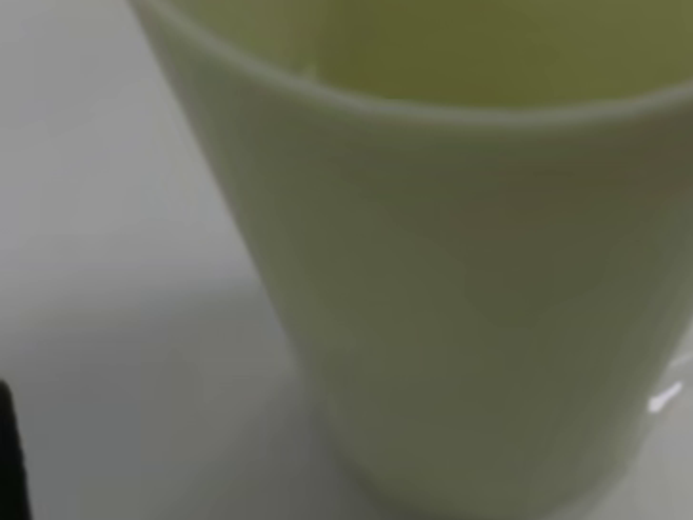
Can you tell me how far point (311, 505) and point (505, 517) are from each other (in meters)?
0.035

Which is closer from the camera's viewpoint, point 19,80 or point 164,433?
point 164,433

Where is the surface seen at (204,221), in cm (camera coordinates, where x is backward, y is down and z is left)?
(-24.9, -0.8, 3.0)

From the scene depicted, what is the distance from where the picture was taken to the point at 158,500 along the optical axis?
21.4 cm

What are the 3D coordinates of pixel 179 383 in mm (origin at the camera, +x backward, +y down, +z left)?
(-227, 24, 32)

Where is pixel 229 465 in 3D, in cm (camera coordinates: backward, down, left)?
(-21.7, 3.8, 2.2)

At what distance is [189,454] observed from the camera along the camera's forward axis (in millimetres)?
219

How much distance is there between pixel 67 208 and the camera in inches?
9.91

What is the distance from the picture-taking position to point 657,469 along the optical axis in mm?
212

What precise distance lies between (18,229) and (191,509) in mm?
75

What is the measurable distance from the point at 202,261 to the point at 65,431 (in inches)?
1.73

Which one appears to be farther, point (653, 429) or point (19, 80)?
point (19, 80)

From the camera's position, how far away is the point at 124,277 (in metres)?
0.241

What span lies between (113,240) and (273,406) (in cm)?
5.3

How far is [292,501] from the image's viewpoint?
213 millimetres

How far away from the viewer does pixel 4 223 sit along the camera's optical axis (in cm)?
25.0

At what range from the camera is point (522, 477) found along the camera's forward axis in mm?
189

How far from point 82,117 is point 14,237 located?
35mm

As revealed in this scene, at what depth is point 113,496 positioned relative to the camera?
21.5 centimetres

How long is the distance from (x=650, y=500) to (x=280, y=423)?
69 mm

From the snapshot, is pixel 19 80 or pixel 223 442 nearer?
pixel 223 442
